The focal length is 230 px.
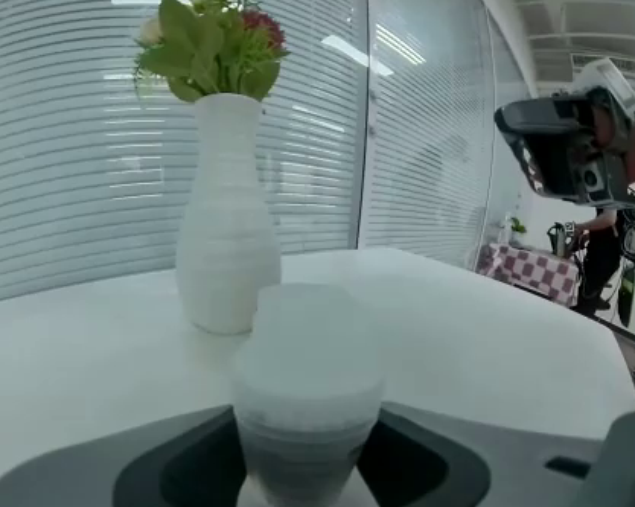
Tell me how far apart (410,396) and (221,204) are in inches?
8.24

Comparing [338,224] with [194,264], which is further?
[338,224]

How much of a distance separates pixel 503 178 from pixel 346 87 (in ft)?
5.254

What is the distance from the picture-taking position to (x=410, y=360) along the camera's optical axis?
0.197m

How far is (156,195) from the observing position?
35.1cm

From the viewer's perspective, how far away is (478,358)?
0.204 metres

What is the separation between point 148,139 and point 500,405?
579 mm

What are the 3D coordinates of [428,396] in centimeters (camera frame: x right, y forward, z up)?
(9.2, 15.2, -11.1)

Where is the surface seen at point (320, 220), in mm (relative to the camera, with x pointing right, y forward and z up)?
(8, 573, 83)

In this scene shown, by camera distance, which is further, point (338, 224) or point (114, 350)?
point (338, 224)

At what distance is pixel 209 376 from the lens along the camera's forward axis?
0.149 meters

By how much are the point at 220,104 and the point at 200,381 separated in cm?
20.9

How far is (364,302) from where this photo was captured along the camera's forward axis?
12.25 inches

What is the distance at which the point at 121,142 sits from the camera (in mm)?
299

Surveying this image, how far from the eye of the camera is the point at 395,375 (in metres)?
0.174

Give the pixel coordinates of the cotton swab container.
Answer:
(306, 404)

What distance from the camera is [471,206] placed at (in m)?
1.146

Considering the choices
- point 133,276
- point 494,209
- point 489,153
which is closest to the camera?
point 133,276
